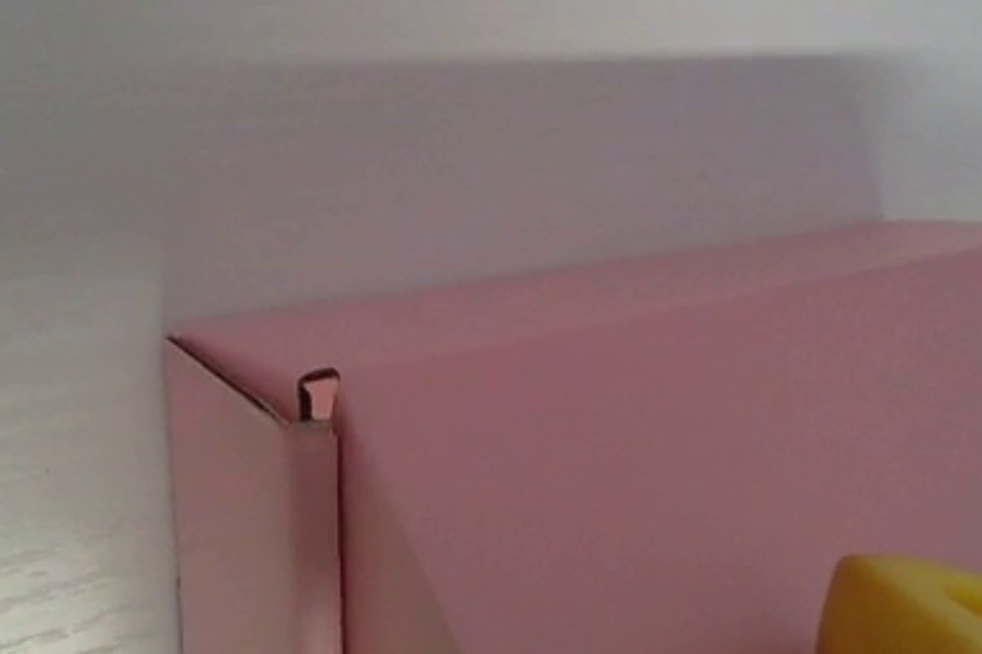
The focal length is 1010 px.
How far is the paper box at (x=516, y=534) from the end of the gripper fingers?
1.3 cm
